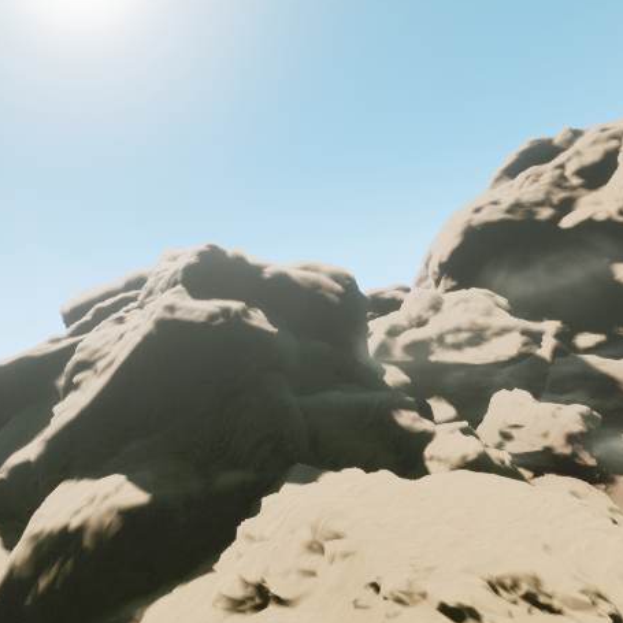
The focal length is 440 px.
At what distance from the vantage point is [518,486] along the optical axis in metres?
35.0

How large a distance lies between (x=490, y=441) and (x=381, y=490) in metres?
33.4

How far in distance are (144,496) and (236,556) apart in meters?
9.78

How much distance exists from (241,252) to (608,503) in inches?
2185

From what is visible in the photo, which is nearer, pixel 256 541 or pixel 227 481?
pixel 256 541

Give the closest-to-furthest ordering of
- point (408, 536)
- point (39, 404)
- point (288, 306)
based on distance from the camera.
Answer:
1. point (408, 536)
2. point (39, 404)
3. point (288, 306)

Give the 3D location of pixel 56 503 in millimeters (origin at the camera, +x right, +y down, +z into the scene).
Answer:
(-18690, 14120, 35302)

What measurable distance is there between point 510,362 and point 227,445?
2141 inches

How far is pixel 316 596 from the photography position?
23178mm

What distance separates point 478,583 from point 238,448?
1037 inches

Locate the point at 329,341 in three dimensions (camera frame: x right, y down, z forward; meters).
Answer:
(2.85, 4.40, 64.84)

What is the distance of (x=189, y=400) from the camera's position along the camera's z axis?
46134mm

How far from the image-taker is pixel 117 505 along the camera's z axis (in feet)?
110

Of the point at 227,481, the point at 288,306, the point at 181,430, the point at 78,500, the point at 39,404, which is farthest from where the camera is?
the point at 288,306

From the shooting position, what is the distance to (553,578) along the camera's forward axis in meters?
21.7

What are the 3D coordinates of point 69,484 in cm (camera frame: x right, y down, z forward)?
(-1917, 1369, 3785)

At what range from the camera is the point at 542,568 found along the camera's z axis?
2225 cm

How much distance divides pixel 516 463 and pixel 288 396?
1333 inches

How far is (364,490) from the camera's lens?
110ft

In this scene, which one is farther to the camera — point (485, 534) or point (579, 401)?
point (579, 401)

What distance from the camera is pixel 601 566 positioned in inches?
920

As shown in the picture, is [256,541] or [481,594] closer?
[481,594]

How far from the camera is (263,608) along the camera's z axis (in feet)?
81.0
